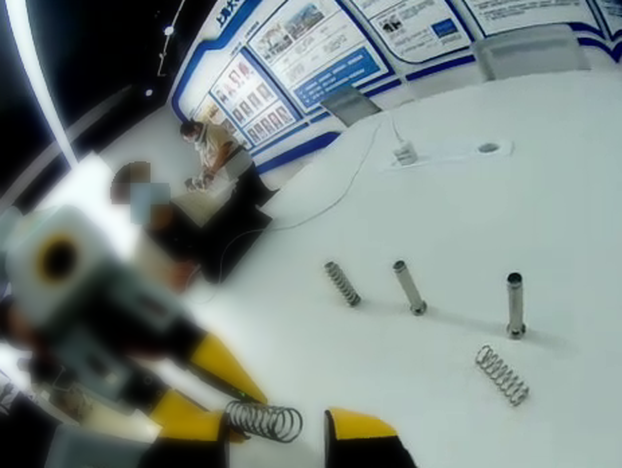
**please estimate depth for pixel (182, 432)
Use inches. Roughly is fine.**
3 inches

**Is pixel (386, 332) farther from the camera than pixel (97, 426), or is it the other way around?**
pixel (97, 426)

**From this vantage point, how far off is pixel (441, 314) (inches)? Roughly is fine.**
9 inches

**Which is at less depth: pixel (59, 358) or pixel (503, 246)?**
pixel (59, 358)

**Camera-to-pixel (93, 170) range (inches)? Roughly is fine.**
132 inches

